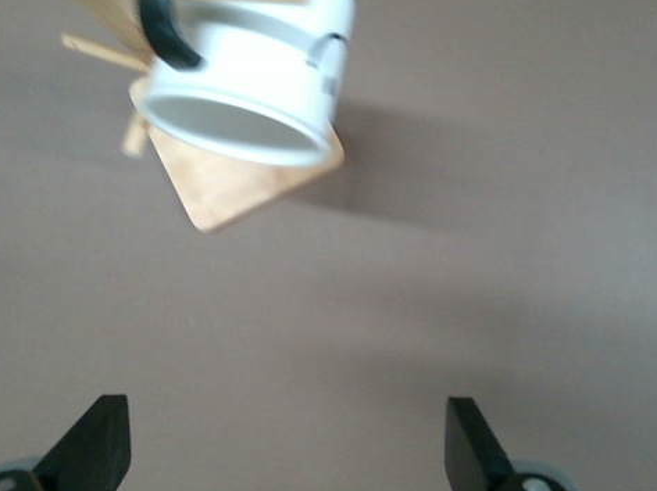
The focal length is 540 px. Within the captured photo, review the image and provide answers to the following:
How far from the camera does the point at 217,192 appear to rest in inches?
20.30

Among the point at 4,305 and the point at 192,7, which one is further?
the point at 4,305

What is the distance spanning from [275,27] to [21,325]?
44.8 cm

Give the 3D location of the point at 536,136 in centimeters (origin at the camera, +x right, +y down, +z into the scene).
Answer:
(20.0, -10.5, 51.5)

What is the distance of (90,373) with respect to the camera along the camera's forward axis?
52.8cm

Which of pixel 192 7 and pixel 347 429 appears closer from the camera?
pixel 192 7

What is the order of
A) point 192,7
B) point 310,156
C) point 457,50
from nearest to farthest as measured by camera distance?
point 192,7, point 310,156, point 457,50

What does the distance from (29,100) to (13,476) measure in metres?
0.515

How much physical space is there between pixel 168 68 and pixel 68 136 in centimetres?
35.1

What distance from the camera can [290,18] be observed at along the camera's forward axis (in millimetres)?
227

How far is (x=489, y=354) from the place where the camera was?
1.710ft

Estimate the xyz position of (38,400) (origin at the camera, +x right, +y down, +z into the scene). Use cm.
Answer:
(-28.6, 15.3, 53.0)

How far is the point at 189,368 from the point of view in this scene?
0.527m

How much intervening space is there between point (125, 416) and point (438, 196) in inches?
16.21

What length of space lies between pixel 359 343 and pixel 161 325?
0.193m

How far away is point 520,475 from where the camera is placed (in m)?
0.113

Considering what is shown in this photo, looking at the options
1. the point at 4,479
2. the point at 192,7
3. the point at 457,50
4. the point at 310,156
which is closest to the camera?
the point at 4,479

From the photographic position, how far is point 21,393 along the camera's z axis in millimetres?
530

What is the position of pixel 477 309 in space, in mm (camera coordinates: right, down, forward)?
(142, 62, 521)

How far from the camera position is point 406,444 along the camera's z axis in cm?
52.5

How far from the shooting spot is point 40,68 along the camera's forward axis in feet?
1.711

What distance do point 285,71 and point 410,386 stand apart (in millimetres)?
374

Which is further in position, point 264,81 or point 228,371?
point 228,371
